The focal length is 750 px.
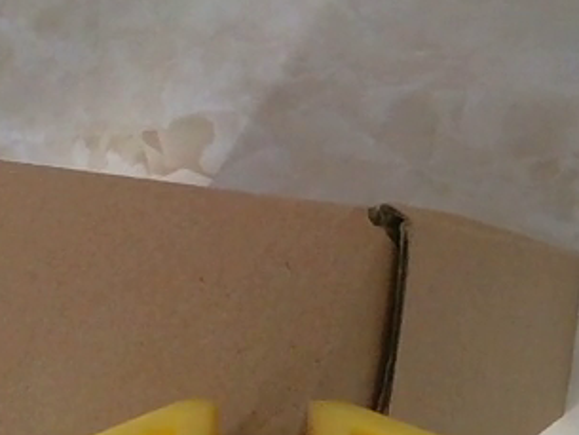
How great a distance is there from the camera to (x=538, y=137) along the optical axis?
24.8 centimetres

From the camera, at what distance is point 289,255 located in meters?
0.111

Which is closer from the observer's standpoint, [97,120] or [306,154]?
[306,154]

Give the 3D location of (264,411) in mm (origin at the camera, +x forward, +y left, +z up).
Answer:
(98, 3, -25)

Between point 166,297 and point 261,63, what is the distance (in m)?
0.204

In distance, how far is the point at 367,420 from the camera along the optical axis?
0.086 metres

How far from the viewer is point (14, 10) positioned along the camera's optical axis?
1.270 feet

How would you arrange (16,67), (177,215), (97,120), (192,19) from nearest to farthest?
(177,215)
(192,19)
(97,120)
(16,67)

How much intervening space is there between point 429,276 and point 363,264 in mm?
17

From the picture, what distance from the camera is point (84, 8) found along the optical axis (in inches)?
14.18

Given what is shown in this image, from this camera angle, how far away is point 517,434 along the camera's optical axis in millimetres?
188

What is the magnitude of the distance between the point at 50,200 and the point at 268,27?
0.608 ft

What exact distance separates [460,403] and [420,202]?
0.132 meters

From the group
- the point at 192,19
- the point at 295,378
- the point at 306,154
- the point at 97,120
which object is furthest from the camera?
the point at 97,120

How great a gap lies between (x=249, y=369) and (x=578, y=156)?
0.571 ft

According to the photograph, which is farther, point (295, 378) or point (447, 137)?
point (447, 137)

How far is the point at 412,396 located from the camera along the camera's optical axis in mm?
118

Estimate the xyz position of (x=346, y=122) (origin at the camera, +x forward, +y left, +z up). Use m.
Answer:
(0.283, -0.021, 0.036)

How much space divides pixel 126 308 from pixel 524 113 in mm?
176

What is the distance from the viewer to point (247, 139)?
0.305 meters

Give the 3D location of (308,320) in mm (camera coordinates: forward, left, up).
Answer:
(104, -2, -14)

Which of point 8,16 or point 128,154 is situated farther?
point 8,16

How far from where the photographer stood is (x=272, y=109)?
0.985 ft
